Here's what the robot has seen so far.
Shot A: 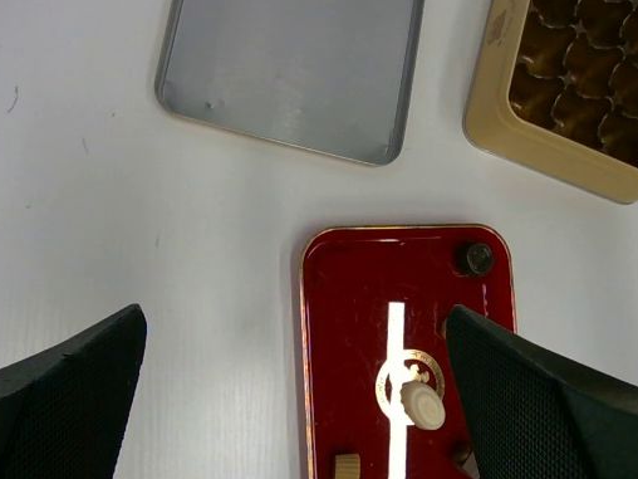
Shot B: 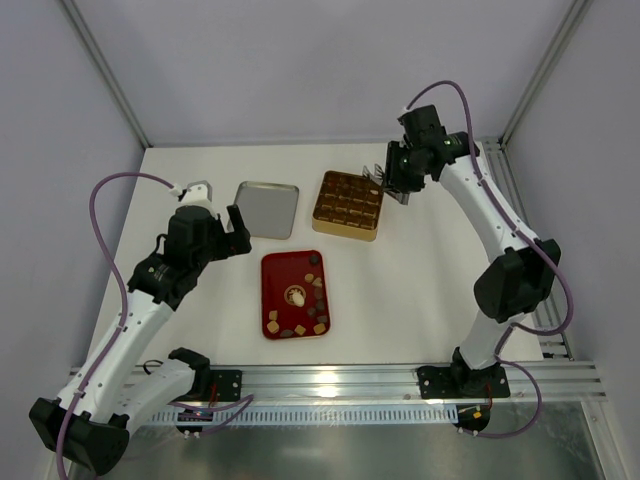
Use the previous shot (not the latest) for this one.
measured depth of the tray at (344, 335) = 35.9 cm
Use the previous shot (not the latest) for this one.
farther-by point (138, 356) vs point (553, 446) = 5.4 cm
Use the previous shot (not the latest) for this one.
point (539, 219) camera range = 41.6 cm
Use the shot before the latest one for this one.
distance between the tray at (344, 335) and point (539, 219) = 19.5 cm
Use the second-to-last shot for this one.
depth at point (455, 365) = 14.4 cm
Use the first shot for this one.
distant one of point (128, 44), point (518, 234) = Point (518, 234)
